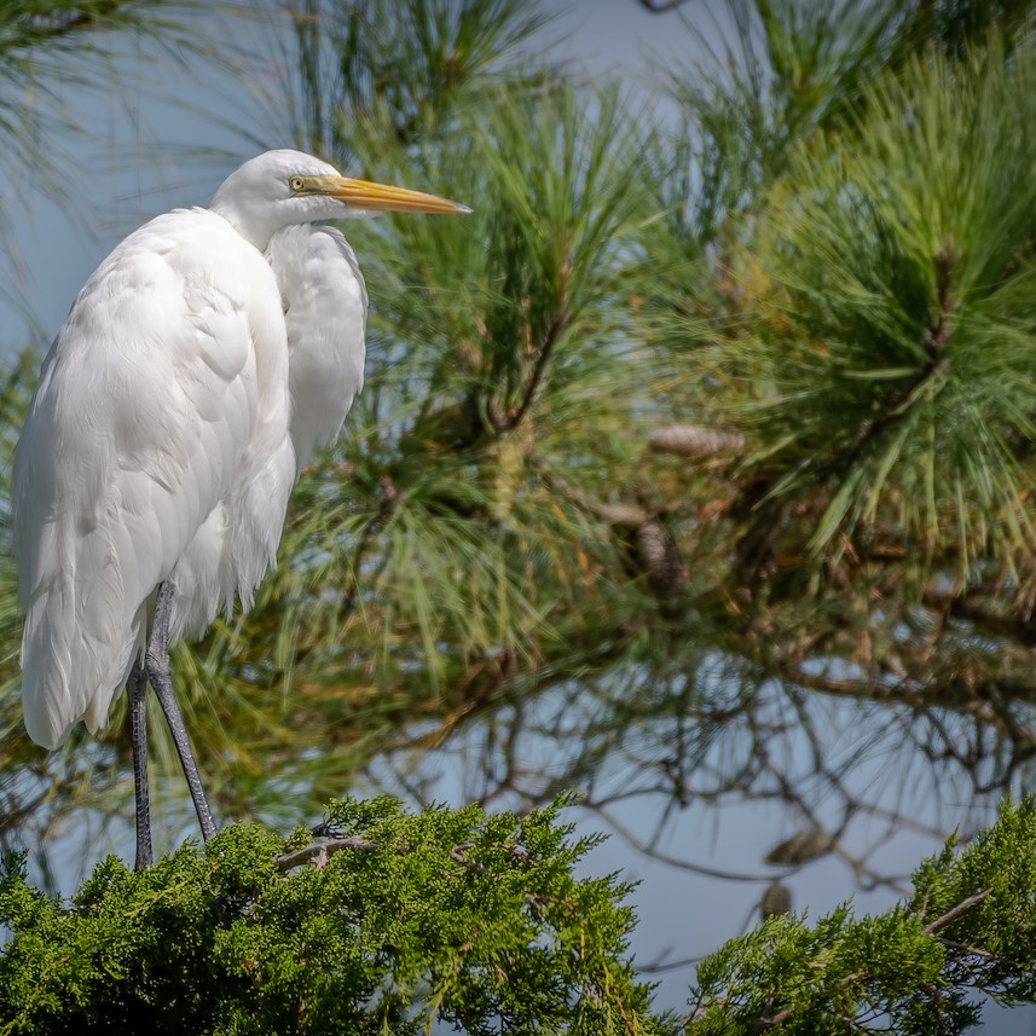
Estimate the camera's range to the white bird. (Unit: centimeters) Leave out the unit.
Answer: 157
